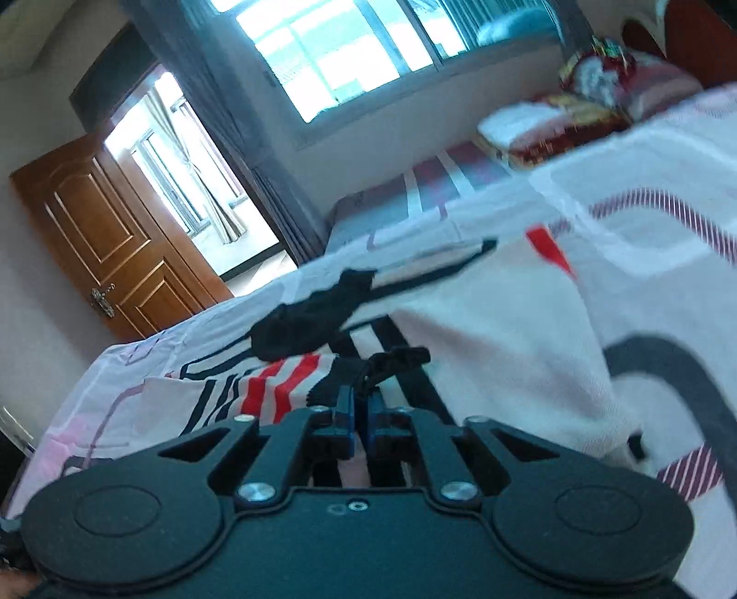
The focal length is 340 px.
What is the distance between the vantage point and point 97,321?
153.7 centimetres

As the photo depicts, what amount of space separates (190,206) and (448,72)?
320.9 centimetres

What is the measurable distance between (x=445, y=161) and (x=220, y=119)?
1.16 meters

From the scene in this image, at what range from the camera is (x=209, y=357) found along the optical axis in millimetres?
401

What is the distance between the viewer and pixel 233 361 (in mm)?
364

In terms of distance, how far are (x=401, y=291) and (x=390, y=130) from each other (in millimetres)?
1600

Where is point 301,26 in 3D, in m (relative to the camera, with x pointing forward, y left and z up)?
(1.367, 0.336, 1.587)

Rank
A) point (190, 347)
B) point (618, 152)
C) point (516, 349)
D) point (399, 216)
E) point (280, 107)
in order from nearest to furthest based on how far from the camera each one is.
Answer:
point (516, 349) < point (618, 152) < point (190, 347) < point (399, 216) < point (280, 107)

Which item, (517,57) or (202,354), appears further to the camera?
(517,57)

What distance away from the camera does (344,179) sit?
1.74 m

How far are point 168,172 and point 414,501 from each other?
4188 mm

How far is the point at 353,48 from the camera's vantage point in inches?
57.47

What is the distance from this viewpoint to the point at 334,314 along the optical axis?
1.076ft

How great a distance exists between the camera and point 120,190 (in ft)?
5.72

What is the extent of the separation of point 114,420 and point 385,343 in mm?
473

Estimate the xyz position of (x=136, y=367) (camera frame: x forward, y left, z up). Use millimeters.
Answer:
(535, 420, -98)

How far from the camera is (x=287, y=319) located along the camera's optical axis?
362mm

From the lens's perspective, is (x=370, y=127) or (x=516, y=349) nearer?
(x=516, y=349)

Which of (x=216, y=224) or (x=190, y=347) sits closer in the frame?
(x=190, y=347)

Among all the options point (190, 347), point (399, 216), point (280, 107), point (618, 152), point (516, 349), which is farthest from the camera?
point (280, 107)

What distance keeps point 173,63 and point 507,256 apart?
75.65 inches

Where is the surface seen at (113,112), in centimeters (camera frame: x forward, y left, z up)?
(150.3, 162.7, 132.2)

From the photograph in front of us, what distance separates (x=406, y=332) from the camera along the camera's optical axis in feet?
0.81
